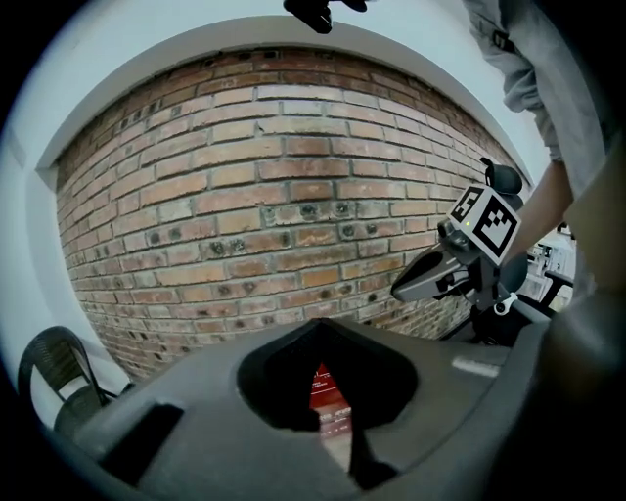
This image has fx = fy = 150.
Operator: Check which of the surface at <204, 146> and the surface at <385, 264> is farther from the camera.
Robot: the surface at <385, 264>
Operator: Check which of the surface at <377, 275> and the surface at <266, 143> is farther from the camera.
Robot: the surface at <377, 275>
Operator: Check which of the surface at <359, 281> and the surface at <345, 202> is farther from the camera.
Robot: the surface at <359, 281>
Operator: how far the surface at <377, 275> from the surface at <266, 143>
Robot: 0.504 m
